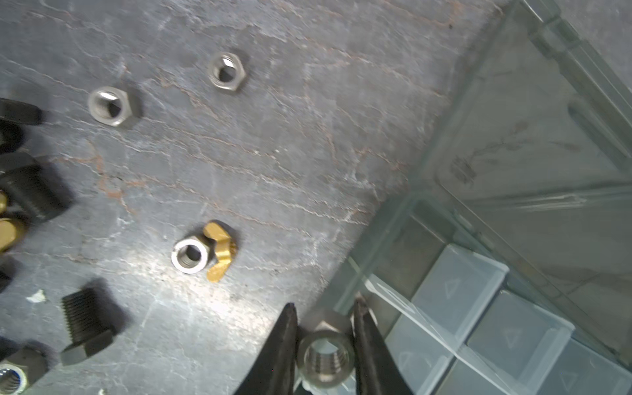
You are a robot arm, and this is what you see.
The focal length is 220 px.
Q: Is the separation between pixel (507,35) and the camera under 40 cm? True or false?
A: True
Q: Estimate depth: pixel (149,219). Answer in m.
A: 0.164 m
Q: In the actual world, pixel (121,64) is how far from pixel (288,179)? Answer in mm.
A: 138 mm
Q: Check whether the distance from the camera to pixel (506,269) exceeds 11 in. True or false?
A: False
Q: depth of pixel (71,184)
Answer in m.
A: 0.155 m
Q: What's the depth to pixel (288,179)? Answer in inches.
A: 7.0 in
